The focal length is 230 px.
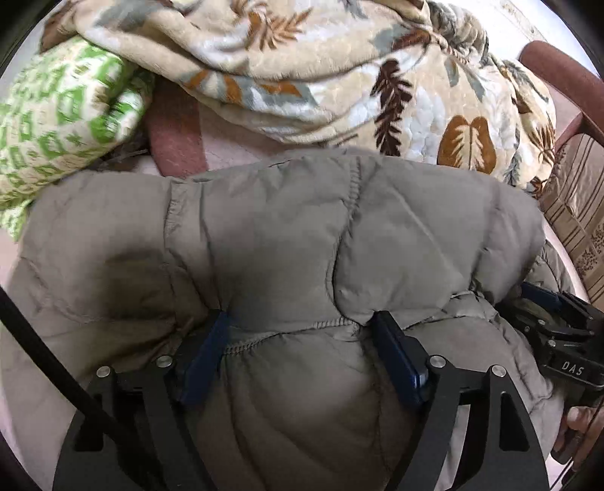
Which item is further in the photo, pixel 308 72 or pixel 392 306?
pixel 308 72

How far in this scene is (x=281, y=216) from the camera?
4.54 inches

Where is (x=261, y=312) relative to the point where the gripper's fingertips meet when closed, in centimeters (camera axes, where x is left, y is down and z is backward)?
(1.9, -0.5, 2.0)

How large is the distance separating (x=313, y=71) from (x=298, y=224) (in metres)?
0.198

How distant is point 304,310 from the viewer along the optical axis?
111mm

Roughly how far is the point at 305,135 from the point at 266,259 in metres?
0.187

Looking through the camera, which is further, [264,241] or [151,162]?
[151,162]

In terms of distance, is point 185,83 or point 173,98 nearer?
point 185,83

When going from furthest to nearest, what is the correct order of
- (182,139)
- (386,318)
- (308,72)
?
(182,139), (308,72), (386,318)

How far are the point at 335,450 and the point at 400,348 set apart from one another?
0.050m

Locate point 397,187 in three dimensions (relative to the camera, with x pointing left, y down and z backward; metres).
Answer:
(-0.054, -0.036, -0.119)

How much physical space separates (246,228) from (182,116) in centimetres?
22.2

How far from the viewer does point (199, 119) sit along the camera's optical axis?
0.748 ft

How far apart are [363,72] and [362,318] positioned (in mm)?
261

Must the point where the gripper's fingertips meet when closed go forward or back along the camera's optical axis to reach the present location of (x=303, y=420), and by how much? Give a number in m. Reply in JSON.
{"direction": "back", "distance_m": 0.055}

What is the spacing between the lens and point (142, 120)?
0.217 meters

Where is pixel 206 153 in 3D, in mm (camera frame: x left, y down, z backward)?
(122, -127, -264)

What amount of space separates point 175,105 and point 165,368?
28.2 centimetres

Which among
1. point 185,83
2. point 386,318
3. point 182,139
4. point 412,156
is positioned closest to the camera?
point 386,318

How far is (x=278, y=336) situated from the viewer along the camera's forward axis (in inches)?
4.37

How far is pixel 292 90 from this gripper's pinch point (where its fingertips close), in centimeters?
21.0

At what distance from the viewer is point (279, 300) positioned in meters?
0.111

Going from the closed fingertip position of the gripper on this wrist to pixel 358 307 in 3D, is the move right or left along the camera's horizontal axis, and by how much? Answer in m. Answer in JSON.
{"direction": "right", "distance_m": 0.029}

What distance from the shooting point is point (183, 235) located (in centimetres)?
11.5

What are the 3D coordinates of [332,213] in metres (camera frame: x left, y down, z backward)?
(-0.016, -0.019, -0.117)

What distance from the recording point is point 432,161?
278mm

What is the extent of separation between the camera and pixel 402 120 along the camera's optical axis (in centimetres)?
24.3
